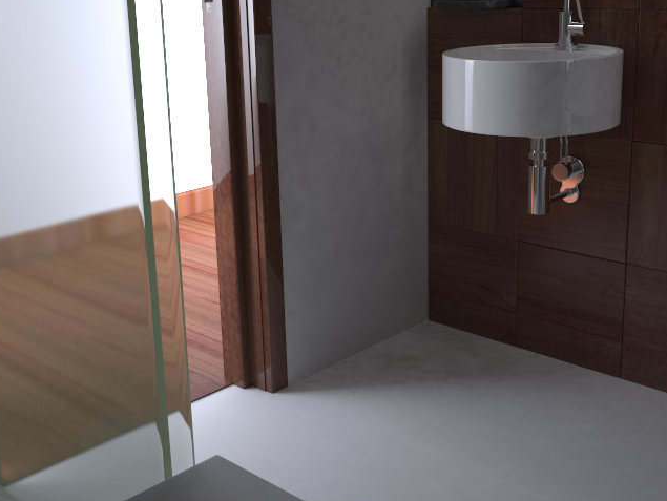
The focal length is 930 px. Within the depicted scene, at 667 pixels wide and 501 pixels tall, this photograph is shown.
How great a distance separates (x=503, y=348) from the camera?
2.71 metres

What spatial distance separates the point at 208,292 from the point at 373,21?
1.17 meters

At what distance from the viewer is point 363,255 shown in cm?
264

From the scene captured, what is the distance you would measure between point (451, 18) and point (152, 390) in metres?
1.71

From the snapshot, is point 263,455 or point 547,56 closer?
point 263,455

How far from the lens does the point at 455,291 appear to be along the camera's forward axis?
2820 millimetres

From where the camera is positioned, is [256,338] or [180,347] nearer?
[180,347]

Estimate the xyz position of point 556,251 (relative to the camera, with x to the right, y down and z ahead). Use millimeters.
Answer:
(598, 1, 2546)

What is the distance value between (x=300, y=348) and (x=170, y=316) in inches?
52.6

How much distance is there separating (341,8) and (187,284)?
1.29 m

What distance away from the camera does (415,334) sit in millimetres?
2821

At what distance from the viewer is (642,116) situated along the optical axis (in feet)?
7.49

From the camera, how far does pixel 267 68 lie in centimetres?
223

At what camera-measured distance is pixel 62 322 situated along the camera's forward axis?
3.54ft

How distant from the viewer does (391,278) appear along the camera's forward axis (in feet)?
9.02

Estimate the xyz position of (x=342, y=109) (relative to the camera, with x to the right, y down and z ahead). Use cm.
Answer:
(3, -37, 246)

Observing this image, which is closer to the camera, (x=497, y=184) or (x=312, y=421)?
(x=312, y=421)

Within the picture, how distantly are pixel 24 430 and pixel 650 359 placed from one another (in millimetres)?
1793

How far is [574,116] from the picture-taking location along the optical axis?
2056mm

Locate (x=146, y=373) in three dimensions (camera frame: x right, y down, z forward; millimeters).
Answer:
(-238, 156, 1185)

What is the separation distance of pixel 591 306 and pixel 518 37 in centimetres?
74

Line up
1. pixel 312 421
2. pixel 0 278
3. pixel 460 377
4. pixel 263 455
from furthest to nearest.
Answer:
pixel 460 377 → pixel 312 421 → pixel 263 455 → pixel 0 278

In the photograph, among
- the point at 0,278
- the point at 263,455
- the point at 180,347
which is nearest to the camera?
the point at 0,278
